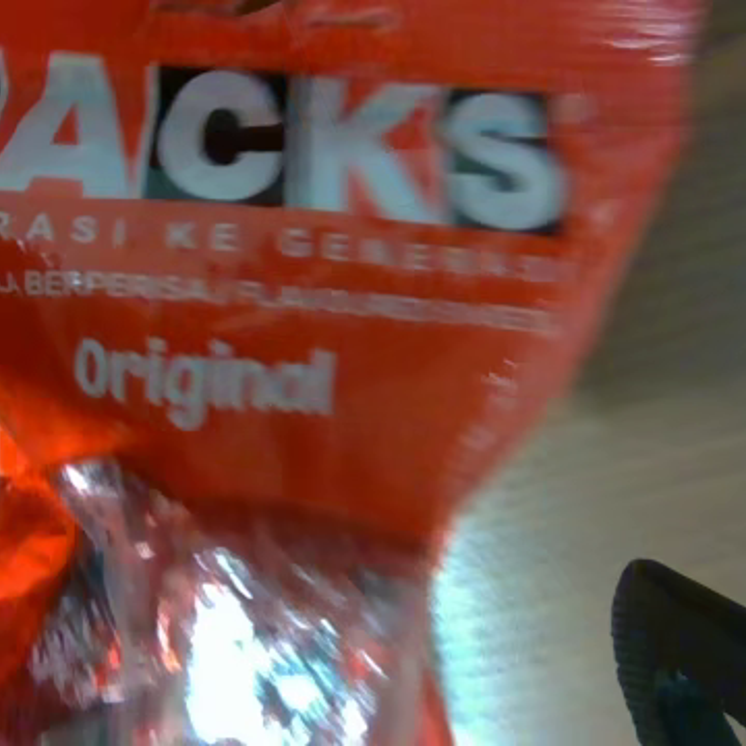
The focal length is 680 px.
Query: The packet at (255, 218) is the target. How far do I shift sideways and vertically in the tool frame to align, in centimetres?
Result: It's 0.2cm to the left and 5.4cm up.
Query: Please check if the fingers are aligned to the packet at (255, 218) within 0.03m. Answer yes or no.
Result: No
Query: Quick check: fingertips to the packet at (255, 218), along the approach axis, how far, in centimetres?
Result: It's 0.8cm.
